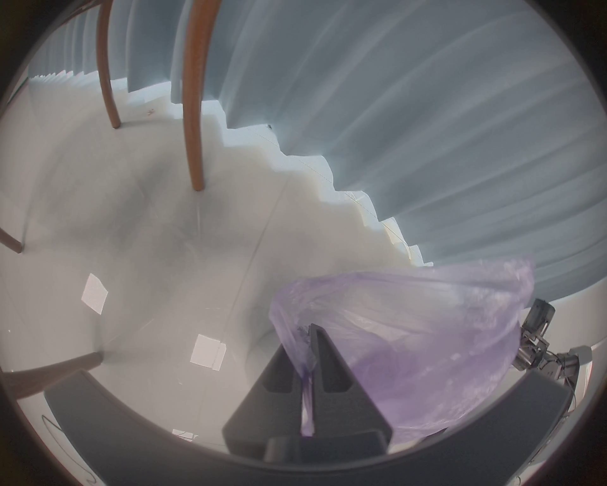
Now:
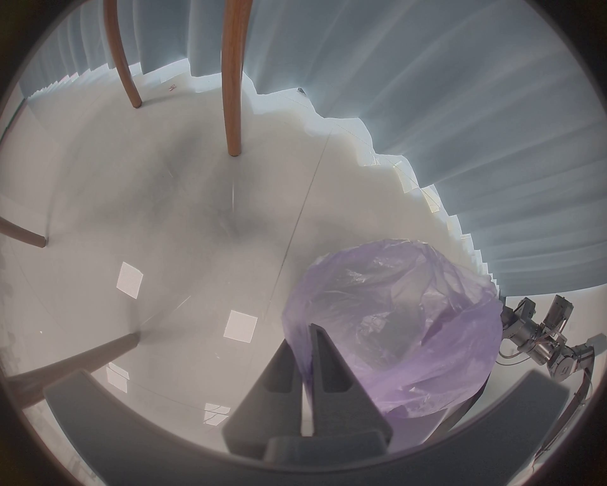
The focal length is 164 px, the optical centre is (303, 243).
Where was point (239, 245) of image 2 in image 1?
[200, 273]
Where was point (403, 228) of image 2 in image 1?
[362, 258]
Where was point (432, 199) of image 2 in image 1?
[392, 231]
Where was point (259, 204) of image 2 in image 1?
[221, 234]
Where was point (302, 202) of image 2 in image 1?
[262, 234]
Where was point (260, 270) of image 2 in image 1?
[219, 297]
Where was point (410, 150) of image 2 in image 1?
[372, 186]
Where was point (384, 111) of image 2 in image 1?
[347, 149]
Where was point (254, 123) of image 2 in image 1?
[225, 155]
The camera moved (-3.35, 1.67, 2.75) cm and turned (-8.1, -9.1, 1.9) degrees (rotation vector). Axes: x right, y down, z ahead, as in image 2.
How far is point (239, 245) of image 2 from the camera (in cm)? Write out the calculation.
Same point in image 1: (200, 273)
Lens distortion: too large to triangulate
Depth by eye ~ 28.7 cm
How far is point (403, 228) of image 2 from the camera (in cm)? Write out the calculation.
Same point in image 1: (362, 258)
Lens distortion: too large to triangulate
Depth by eye ~ 45.6 cm
